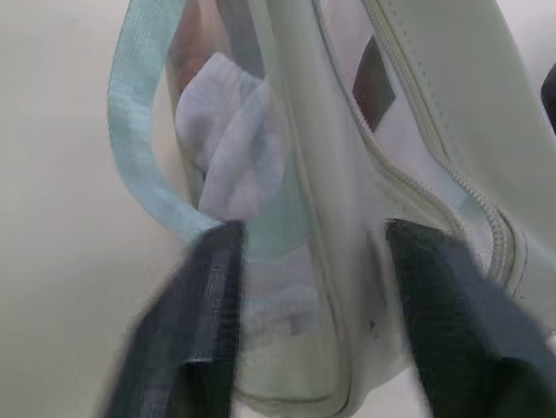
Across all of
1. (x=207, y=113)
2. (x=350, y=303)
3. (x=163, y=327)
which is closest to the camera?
(x=163, y=327)

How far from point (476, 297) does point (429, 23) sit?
9.0 centimetres

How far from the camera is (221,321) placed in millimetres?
65

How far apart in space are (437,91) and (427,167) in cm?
2.4

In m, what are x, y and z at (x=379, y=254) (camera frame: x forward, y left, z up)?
(0.094, -0.022, -0.010)

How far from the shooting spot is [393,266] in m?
0.091

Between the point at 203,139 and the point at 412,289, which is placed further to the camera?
the point at 203,139

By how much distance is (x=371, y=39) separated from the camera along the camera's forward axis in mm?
119

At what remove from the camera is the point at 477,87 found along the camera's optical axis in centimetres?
12.3

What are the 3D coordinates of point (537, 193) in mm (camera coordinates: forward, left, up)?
(116, -71, 4)

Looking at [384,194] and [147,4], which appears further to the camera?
[147,4]

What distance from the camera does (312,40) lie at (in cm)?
9.7

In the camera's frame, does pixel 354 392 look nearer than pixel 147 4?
Yes

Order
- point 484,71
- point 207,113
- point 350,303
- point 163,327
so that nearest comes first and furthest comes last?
1. point 163,327
2. point 350,303
3. point 484,71
4. point 207,113

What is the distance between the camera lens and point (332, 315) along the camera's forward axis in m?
0.089

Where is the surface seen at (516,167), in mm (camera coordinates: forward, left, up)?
(118, -67, 11)

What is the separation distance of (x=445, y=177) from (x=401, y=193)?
0.015 meters

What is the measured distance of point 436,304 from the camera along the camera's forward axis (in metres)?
0.071

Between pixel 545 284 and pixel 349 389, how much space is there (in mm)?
57

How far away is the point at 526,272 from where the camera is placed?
0.346ft

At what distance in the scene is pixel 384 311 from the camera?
94mm
